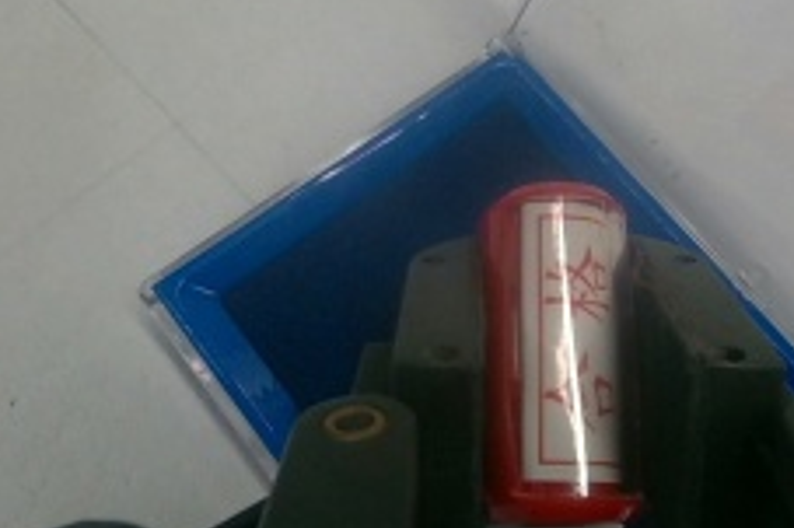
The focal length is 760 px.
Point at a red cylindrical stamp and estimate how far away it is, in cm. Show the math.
Position in the image: (554, 246)
Opposite edges: (548, 187), (564, 525)
Size in the image = √((564 − 548)² + (525 − 187)²) = 338 px
Physical size ≈ 4.5 cm
Depth = focal length × physical size ÷ size in the image = 760 × 4.5 ÷ 338 = 10.1 cm
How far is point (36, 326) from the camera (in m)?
0.145
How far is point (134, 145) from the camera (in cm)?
15.9
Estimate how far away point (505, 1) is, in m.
0.178
